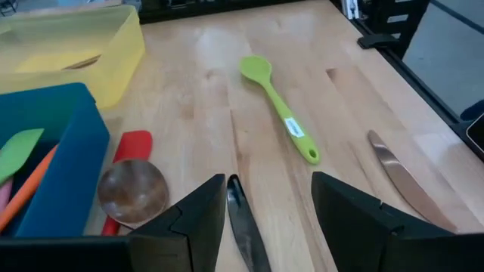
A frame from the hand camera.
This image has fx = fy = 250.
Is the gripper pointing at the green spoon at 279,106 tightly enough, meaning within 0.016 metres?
no
